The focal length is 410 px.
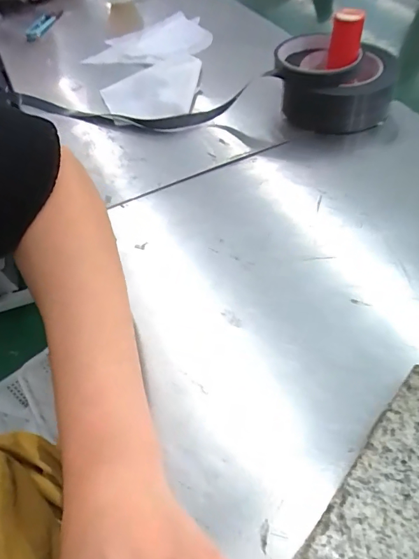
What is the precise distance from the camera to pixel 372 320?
1.907 ft

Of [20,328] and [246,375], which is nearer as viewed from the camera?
[246,375]

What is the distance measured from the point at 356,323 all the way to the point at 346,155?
0.847 ft

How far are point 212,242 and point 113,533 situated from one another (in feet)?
1.40

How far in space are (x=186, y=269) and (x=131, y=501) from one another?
44.6 cm

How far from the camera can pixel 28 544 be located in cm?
27.1

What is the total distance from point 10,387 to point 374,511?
39.34 inches

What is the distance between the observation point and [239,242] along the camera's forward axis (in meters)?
0.56

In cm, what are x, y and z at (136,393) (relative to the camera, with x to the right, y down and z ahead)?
(-4.0, 6.2, 22.5)

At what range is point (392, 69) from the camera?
16.63 inches

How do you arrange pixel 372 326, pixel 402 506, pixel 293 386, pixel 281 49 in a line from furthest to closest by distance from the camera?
1. pixel 293 386
2. pixel 372 326
3. pixel 281 49
4. pixel 402 506

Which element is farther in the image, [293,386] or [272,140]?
[293,386]

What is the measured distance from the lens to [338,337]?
612mm

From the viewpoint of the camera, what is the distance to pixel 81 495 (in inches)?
7.38

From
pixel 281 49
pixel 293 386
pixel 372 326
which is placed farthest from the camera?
pixel 293 386

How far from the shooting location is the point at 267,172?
0.45 metres

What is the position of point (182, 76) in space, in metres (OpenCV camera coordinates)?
(-0.035, -0.265, 0.540)

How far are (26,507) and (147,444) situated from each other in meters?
0.15

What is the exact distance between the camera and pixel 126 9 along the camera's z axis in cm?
73.2

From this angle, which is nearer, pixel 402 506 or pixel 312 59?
pixel 402 506

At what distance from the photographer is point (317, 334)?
622 millimetres

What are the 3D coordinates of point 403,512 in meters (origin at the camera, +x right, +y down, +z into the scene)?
(0.100, 0.120, 0.214)
